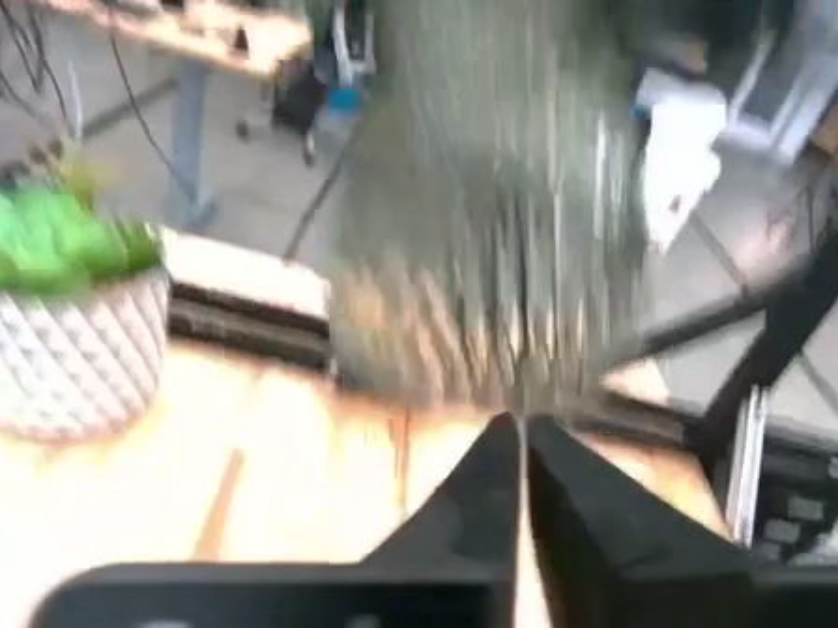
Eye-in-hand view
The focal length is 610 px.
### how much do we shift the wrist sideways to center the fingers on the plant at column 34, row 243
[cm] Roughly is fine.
left by 29

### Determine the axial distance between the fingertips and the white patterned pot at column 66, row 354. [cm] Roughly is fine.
28

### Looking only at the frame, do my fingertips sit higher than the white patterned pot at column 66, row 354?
no

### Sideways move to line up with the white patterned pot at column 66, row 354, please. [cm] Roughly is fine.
left by 28

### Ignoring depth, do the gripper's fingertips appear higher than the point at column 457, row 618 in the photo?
yes

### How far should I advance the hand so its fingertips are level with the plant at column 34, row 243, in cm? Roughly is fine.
28

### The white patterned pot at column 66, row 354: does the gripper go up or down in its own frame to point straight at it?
down

